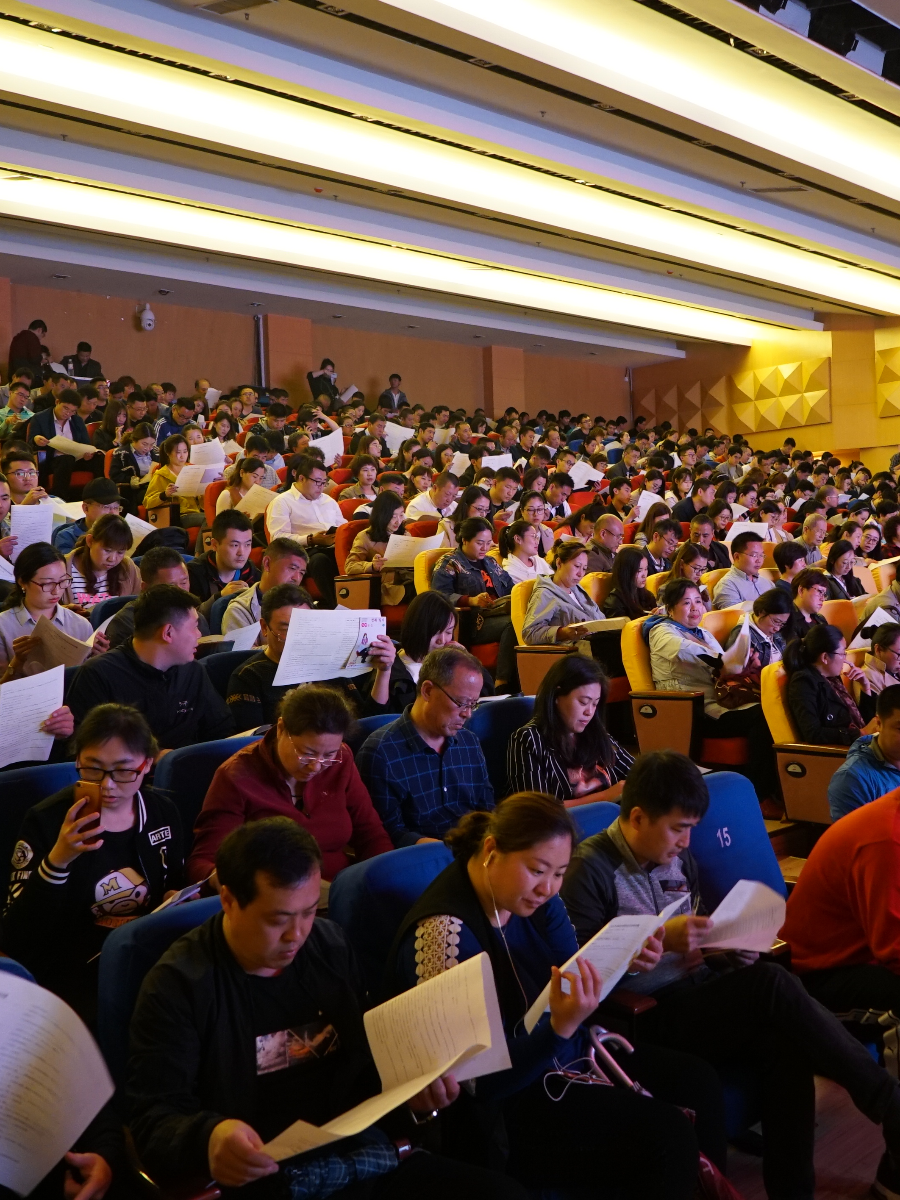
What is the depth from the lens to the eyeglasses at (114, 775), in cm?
262.0
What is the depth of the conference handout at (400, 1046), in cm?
195.0
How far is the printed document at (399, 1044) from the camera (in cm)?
195.0
